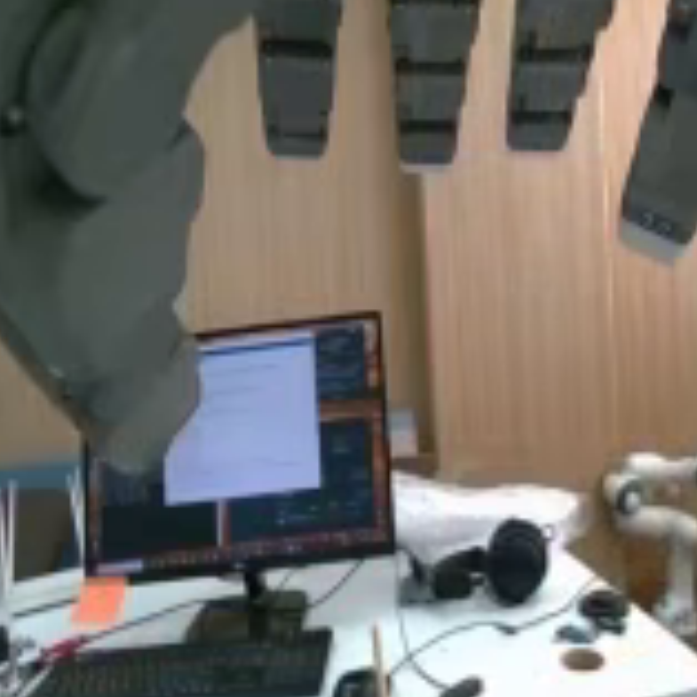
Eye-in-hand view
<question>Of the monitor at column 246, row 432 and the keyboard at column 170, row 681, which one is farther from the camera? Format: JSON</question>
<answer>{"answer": "monitor"}</answer>
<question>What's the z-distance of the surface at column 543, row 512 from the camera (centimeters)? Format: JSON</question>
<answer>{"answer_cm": 114.5}</answer>
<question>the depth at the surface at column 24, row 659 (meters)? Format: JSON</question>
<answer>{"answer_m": 1.033}</answer>
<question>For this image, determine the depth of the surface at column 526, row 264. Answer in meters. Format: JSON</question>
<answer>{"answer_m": 2.560}</answer>
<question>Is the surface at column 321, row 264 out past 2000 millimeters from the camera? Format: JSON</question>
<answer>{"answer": true}</answer>
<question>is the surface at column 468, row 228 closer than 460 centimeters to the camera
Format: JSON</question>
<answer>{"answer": true}</answer>
